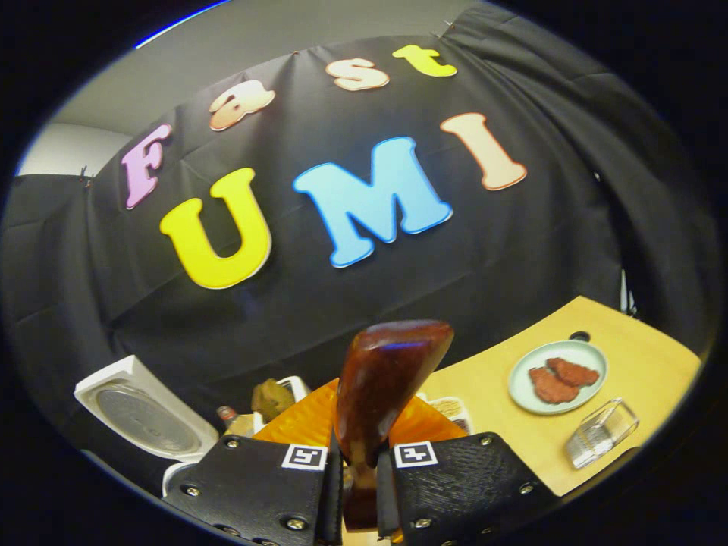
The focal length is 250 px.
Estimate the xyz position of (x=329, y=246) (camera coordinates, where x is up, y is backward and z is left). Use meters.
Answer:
(0.074, -0.601, 0.085)

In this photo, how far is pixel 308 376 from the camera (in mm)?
612

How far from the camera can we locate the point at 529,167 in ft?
1.85

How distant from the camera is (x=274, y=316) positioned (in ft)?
1.97

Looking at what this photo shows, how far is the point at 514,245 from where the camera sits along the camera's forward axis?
59.2 centimetres

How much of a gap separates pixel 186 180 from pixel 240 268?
0.39 metres

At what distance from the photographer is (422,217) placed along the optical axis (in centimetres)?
60.2

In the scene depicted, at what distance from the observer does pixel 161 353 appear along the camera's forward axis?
570mm

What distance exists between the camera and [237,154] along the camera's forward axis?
1.826 feet

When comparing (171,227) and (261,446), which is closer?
(261,446)

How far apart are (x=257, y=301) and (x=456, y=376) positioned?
53.8 cm

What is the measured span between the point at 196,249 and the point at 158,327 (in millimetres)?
348

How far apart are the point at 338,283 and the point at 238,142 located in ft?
1.85

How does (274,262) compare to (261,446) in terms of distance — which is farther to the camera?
(274,262)

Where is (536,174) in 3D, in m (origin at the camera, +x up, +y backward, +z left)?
(0.352, -0.562, -0.544)

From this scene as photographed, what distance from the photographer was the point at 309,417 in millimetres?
90
